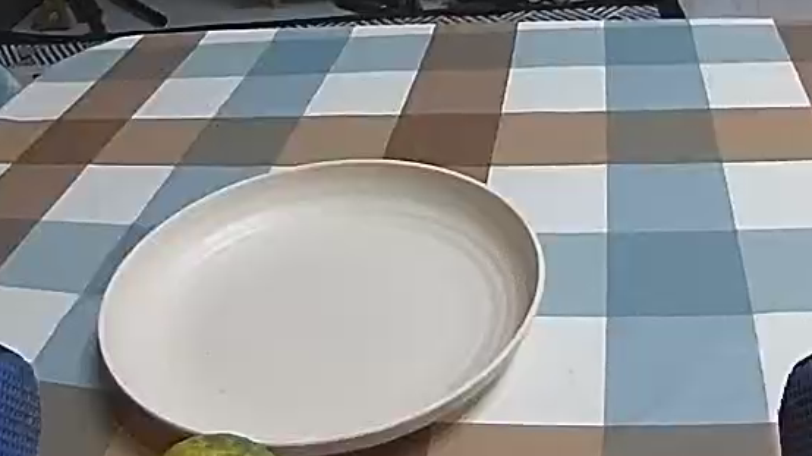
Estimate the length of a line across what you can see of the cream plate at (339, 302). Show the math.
Actual span ≈ 19.6 cm
Edge pixels: (100, 338), (542, 279)
Apparent span = sqrt((542 - 100)^2 + (338 - 279)^2) = 446 px
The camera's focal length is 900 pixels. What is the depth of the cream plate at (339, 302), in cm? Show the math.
Distance from the camera = focal length * actual span / apparent span = 900 * 19.6 / 446 = 39.6 cm
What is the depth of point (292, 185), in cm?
47.5
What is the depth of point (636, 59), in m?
0.62
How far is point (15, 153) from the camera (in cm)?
59.9
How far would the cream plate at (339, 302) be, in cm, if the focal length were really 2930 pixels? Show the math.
Distance from the camera = focal length * actual span / apparent span = 2930 * 19.6 / 446 = 128.8 cm
